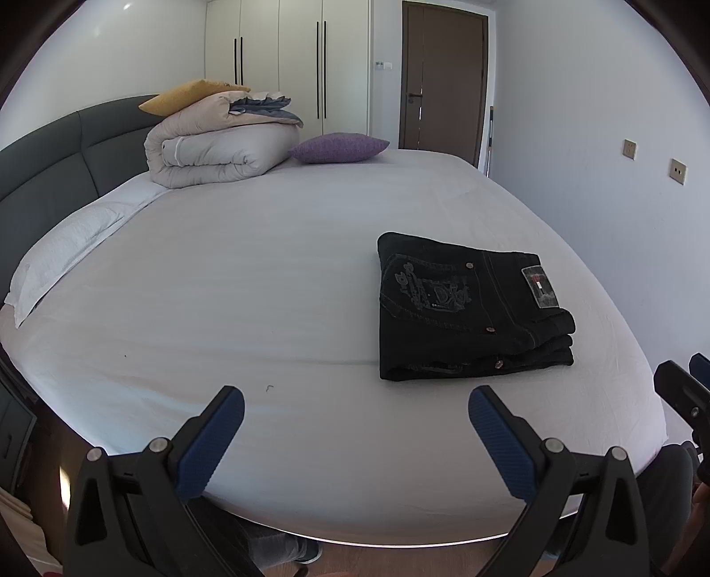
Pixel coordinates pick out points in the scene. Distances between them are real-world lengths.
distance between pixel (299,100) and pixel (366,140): 1454 mm
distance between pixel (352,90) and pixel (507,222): 2040 mm
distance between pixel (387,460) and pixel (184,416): 196 mm
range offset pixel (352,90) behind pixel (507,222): 1186 mm
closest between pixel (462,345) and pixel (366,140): Pixel (462,345)
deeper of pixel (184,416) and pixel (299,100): Pixel (299,100)
